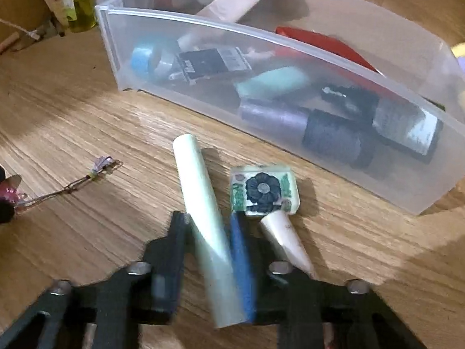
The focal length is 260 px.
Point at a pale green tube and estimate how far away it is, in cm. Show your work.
Location: (211, 241)
Endpoints: (193, 233), (223, 226)
Size in pixels = √((223 − 193)² + (233 − 226)²) = 31 px
True size ≈ 1.3 cm
Distance from the camera = focal length × true size / size in pixels = 260 × 1.3 / 31 = 10.9 cm
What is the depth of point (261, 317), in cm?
6.4
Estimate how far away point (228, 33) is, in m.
0.116
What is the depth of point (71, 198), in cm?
14.2
